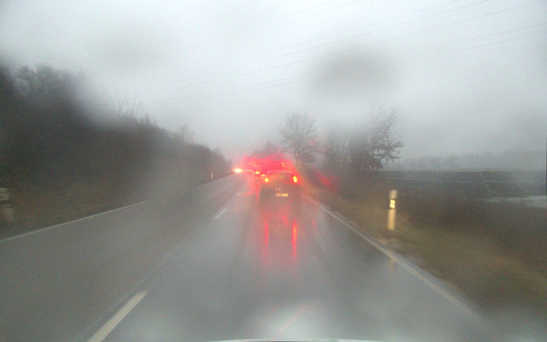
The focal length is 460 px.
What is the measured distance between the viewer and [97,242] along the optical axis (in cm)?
954

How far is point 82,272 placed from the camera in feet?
22.4

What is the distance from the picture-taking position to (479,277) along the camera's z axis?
665 centimetres

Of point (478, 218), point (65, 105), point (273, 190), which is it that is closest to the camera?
point (478, 218)

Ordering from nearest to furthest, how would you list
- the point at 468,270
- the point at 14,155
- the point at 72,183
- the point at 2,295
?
1. the point at 2,295
2. the point at 468,270
3. the point at 14,155
4. the point at 72,183

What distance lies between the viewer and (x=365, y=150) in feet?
110

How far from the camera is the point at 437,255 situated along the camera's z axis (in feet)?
27.5

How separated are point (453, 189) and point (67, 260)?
41.9 feet

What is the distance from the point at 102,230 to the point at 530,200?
1147 cm

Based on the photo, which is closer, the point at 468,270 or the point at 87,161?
the point at 468,270

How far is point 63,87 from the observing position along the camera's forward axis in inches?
980

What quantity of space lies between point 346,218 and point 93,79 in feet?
66.7

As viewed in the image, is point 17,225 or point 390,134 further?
point 390,134

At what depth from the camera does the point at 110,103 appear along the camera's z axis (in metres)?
30.2

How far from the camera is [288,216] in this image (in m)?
17.7

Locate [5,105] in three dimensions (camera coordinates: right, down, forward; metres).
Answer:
(-10.76, -2.38, 18.13)

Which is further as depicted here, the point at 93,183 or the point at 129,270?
the point at 93,183

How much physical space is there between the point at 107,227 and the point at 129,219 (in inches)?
76.9

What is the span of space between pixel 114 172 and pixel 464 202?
78.0ft

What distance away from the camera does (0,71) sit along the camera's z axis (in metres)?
19.3

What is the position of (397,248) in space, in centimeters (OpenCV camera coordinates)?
(240, 155, 926)

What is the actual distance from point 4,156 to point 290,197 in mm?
11405

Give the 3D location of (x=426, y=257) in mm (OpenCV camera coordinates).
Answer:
(2704, 1542, 8351)
